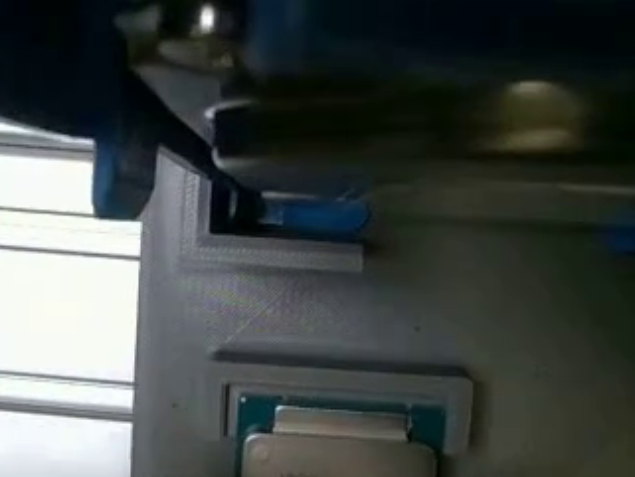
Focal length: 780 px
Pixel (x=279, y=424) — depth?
6.4 inches.
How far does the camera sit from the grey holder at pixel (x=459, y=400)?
6.5 inches.
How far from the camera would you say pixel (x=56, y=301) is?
7.0 inches.
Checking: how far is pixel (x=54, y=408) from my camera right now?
7.1 inches.
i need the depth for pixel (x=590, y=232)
6.9 inches.
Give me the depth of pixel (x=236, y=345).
6.8 inches.
